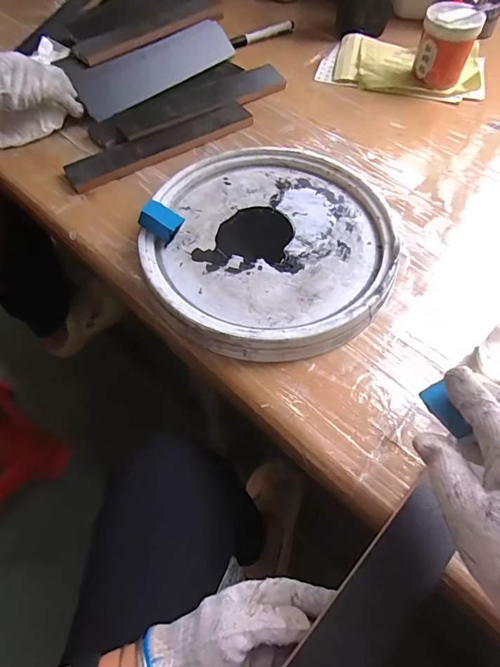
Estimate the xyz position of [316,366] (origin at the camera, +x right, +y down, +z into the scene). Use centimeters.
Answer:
(6.8, 3.4, 42.2)

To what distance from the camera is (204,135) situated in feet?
2.03

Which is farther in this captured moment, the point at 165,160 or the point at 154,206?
the point at 165,160

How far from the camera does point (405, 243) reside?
20.05 inches

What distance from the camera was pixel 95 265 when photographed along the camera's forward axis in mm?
507

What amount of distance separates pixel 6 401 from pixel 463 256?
125.2 centimetres

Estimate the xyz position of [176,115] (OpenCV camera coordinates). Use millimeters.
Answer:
(-111, -329, 623)

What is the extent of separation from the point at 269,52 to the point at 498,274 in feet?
1.87

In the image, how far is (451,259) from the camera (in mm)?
501

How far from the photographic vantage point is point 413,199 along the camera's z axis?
1.835 ft

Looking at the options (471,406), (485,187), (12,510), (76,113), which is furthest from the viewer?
(12,510)

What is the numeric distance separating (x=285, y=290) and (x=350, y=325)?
0.263ft

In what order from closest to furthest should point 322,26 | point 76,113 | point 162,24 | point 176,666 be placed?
1. point 176,666
2. point 76,113
3. point 162,24
4. point 322,26

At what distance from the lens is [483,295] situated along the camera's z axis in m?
0.47

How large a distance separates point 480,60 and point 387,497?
0.77 m

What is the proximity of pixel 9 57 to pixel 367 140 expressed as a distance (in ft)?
1.72

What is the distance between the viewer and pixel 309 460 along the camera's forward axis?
0.39m

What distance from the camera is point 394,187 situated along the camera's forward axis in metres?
0.57

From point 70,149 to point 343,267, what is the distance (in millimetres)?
442

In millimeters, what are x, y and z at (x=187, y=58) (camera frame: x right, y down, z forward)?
(-107, -470, 705)

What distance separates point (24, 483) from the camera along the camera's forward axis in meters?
1.12

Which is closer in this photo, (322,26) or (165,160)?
(165,160)

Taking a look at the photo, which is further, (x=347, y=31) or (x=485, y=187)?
(x=347, y=31)
